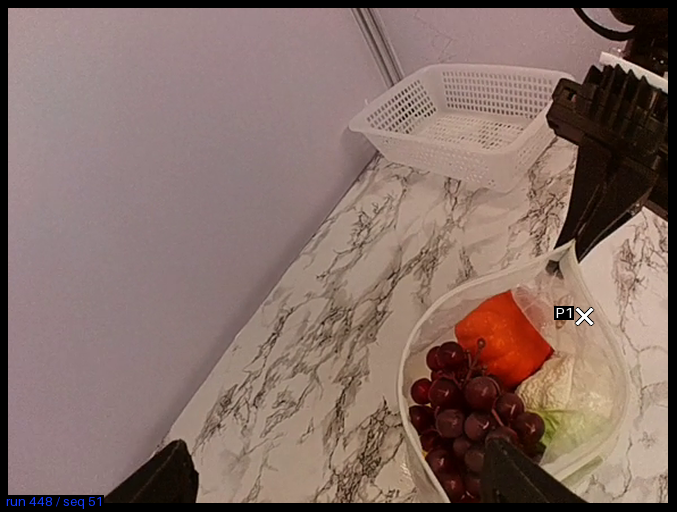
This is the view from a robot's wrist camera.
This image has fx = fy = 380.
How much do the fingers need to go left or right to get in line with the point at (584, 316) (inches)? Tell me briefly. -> Something like 5.7 in right.
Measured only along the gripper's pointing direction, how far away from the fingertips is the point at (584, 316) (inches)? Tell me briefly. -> 3.9 in forward.
